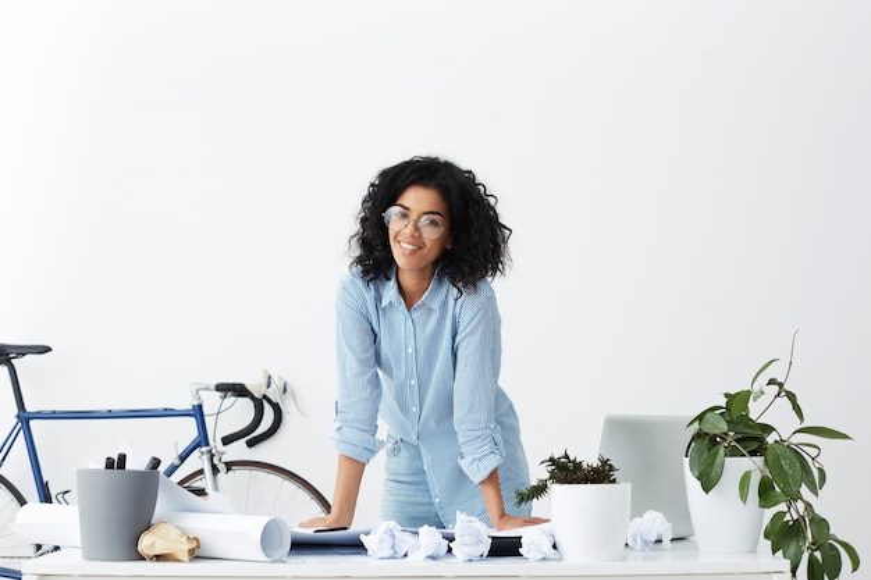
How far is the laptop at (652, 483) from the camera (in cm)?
167.2
